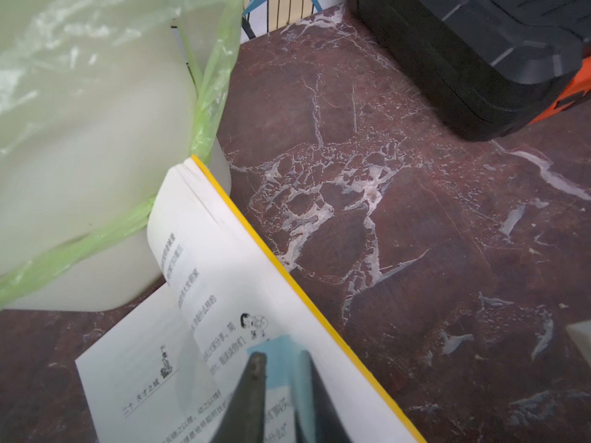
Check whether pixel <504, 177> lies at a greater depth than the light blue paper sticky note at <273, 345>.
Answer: Yes
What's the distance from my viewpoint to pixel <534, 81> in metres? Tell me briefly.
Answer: The estimated depth of pixel <534, 81> from the camera is 0.190 meters.
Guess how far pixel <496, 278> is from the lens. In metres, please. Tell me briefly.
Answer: Looking through the camera, pixel <496, 278> is about 0.209 meters away.
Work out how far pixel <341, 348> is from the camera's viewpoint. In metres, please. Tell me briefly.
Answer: Pixel <341, 348> appears at a camera distance of 0.096 meters.
